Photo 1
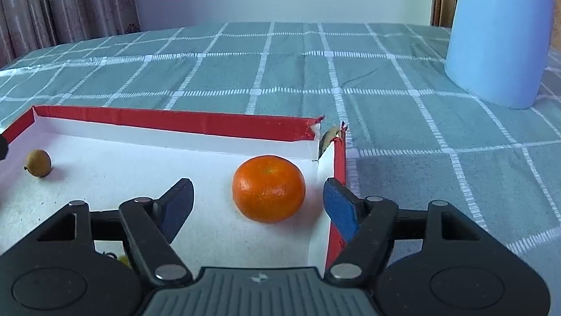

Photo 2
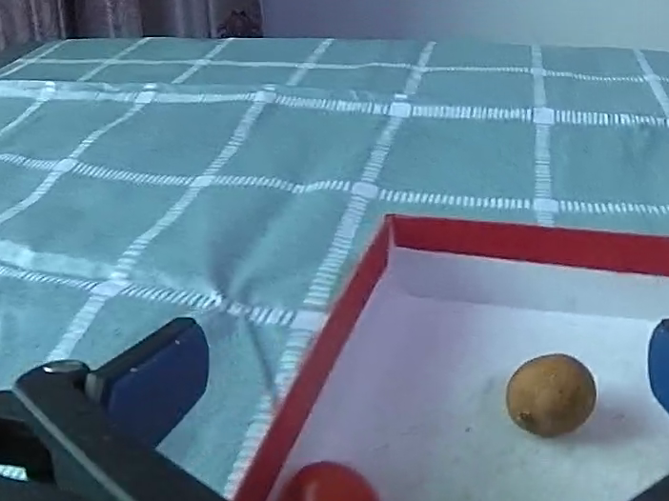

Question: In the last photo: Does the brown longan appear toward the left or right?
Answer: Right

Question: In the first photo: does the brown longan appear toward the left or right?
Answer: Left

